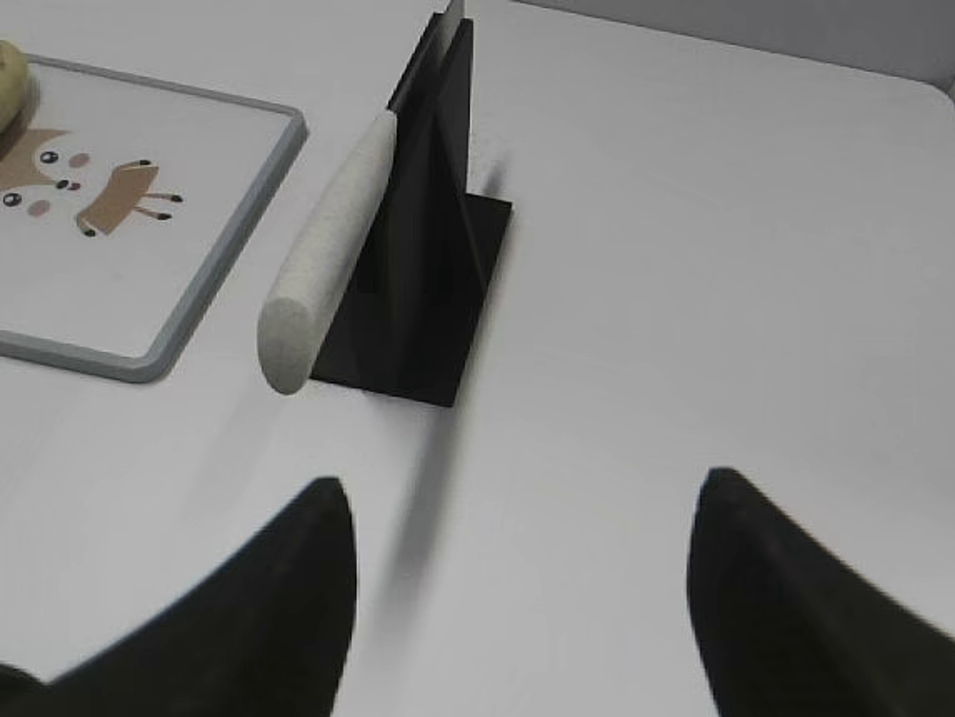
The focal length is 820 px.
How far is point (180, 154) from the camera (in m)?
0.498
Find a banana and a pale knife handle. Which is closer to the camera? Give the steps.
Banana: pixel (12, 62), depth ≈ 48.9 cm
Pale knife handle: pixel (302, 304), depth ≈ 25.4 cm
Compare the depths: 25.4 < 48.9
Answer: pale knife handle
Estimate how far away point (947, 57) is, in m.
0.622
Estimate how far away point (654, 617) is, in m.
0.357
